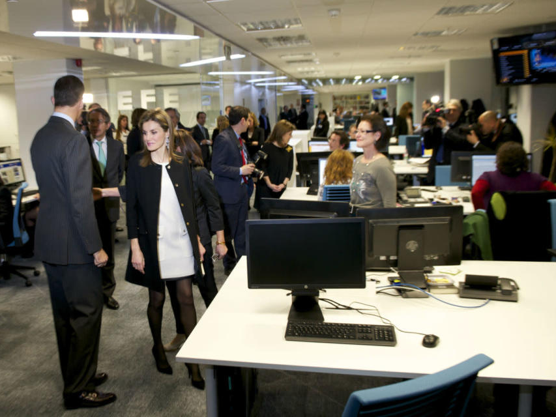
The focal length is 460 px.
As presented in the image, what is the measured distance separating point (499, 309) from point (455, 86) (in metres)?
13.8

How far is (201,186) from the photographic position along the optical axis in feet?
9.36

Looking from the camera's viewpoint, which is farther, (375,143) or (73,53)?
(73,53)

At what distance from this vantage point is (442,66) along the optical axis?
16.9m

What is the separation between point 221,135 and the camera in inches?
176

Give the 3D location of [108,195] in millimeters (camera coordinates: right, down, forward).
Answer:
(-1340, -105, 3608)

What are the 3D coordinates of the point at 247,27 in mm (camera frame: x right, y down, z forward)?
(-521, -3079, 7809)

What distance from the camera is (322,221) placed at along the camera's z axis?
211 cm

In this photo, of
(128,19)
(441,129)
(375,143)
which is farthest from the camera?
(441,129)

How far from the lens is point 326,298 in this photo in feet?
7.89

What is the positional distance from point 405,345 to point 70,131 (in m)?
1.90

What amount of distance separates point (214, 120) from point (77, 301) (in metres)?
6.50

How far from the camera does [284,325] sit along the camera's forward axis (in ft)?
6.85

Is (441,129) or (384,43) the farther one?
(384,43)

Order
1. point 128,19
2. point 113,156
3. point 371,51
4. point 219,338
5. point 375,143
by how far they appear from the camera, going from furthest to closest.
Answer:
1. point 371,51
2. point 128,19
3. point 113,156
4. point 375,143
5. point 219,338

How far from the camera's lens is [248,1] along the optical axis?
5902 millimetres

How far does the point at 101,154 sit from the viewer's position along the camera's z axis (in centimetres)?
404

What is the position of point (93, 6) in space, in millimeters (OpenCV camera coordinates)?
(-2010, -2198, 4968)

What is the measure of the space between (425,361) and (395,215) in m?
0.90

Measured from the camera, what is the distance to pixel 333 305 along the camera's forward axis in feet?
7.62

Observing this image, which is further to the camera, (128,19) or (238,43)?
(238,43)

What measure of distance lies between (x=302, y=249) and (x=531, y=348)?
1.00m

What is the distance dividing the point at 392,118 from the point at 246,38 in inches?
367
